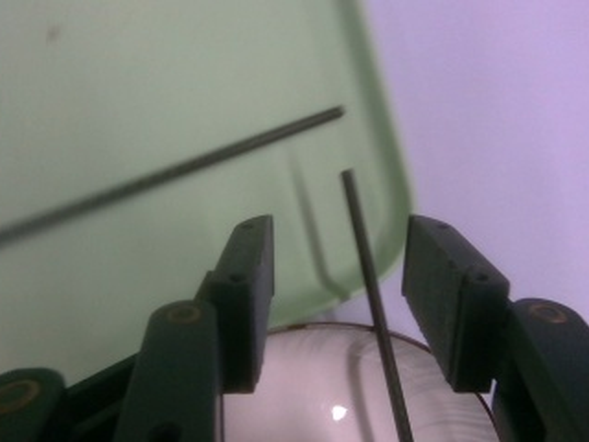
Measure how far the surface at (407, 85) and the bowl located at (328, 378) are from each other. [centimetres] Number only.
12.7
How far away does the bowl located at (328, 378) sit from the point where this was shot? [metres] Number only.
0.155
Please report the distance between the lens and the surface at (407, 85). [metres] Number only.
0.173
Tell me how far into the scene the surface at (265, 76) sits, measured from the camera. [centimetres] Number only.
15.4
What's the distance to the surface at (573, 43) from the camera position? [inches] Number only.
7.7
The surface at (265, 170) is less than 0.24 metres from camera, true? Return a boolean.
True
